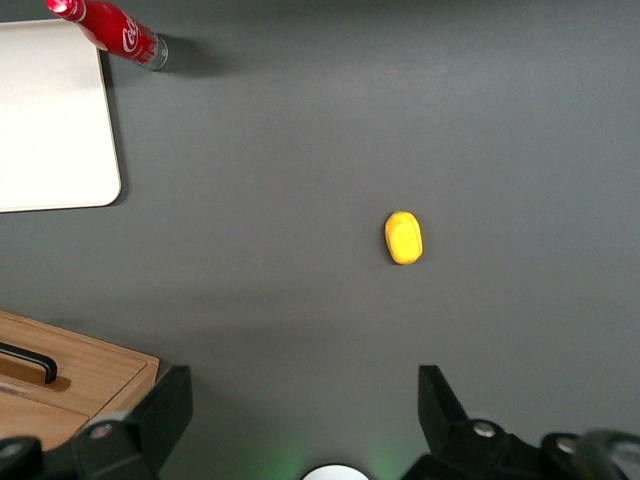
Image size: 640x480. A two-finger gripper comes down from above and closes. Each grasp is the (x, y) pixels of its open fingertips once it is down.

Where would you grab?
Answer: [[379, 241], [424, 231]]

